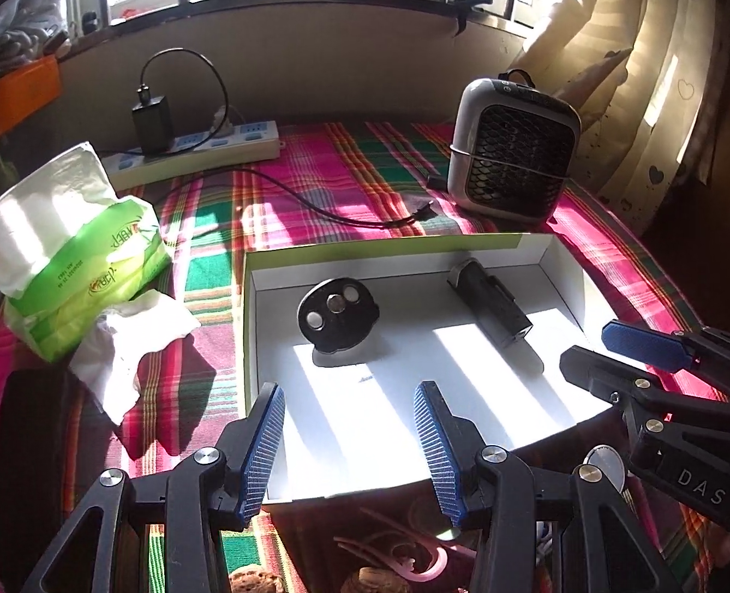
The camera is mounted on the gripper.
The z-distance from the camera to the point at <358, 354> is 19.5 centimetres.
The z-distance from the camera to the point at <206, 256> is 24.2 centimetres.
The z-distance from the camera to the point at <71, 265> is 17.6 centimetres.
The z-distance from the camera to the point at <267, 279> is 21.5 centimetres.
